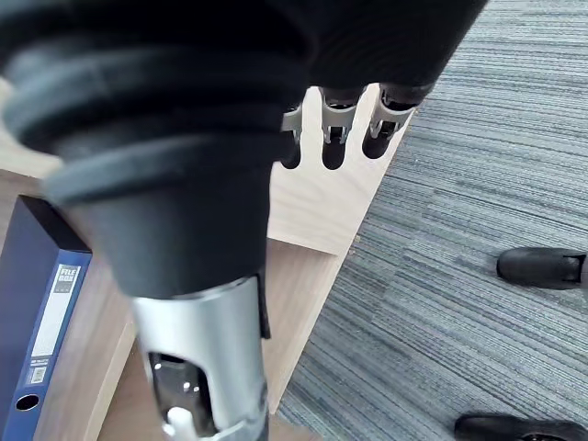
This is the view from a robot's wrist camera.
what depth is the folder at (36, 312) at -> 329 millimetres.
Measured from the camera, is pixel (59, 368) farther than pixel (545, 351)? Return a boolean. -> False
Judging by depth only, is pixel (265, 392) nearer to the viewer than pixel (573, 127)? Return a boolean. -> True
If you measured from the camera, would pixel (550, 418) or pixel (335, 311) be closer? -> Pixel (550, 418).
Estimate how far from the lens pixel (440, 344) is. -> 527 millimetres.
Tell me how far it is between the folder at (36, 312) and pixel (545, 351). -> 741 millimetres.
